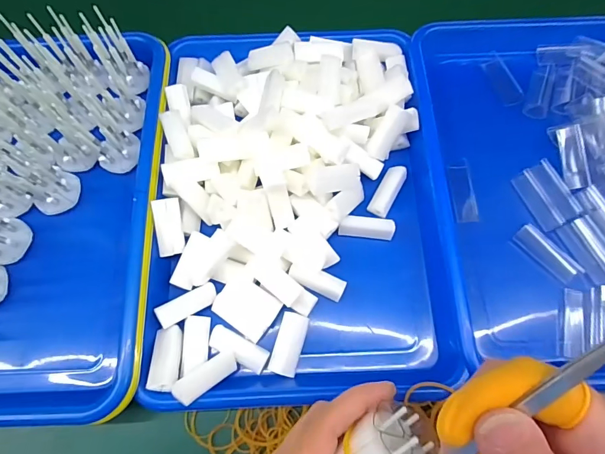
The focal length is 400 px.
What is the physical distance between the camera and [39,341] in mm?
316

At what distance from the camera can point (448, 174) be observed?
352 mm

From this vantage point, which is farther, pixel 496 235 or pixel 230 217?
pixel 496 235

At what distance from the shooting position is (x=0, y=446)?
14.36 inches

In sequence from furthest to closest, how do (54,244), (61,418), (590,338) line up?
(54,244)
(590,338)
(61,418)

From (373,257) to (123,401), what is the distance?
0.215m

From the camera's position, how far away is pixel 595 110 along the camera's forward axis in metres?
0.350

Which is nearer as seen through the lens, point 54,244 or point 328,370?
point 328,370

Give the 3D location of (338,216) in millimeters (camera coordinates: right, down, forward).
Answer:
(29, -9, 322)

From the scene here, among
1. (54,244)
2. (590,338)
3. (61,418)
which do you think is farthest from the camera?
(54,244)

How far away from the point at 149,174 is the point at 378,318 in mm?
219

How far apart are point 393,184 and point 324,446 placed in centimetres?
22.1

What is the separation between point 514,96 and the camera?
1.242ft

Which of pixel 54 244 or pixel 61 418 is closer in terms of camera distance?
pixel 61 418

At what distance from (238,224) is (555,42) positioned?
1.163 feet

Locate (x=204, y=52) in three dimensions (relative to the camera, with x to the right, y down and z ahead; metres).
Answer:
(-0.095, -0.169, 0.388)

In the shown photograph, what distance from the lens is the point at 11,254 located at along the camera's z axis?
0.325m

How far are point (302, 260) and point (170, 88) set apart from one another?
197 millimetres

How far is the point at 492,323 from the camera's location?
31.3 cm

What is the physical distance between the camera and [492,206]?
1.158 ft

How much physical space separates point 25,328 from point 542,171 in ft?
1.463

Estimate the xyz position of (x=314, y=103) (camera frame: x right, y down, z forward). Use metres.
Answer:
(0.010, -0.105, 0.341)

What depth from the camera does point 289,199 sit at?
0.329m
